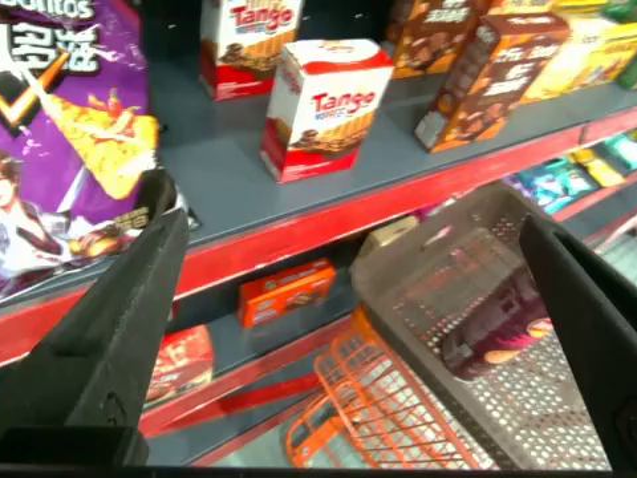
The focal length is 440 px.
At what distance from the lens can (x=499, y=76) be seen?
453 millimetres

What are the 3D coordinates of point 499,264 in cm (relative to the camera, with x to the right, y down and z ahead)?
(26.5, 3.8, 62.6)

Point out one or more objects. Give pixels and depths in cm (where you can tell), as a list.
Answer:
- red-white wafer box [328,108]: 39.2 cm
- grey mesh cart basket [437,287]
- dark red package [503,331]: 42.0 cm

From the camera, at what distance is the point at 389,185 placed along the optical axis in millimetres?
485

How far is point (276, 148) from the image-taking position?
428 millimetres

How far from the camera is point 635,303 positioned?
0.085 meters

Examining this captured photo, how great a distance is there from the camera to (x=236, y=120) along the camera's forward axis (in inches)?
19.22

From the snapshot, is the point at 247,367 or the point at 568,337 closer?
the point at 568,337

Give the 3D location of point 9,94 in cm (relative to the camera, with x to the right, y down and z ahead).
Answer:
(-18.6, -8.7, 26.8)

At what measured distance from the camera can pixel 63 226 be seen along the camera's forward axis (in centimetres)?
30.0

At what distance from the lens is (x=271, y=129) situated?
16.66 inches

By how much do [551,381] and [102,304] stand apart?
0.577 metres

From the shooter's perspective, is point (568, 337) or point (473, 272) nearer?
point (568, 337)

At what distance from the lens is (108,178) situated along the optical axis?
1.014 feet

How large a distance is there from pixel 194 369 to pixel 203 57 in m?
0.415

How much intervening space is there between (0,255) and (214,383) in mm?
478

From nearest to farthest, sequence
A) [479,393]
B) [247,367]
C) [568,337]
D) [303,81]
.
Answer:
[568,337] → [303,81] → [479,393] → [247,367]

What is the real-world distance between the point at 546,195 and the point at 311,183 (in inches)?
35.66
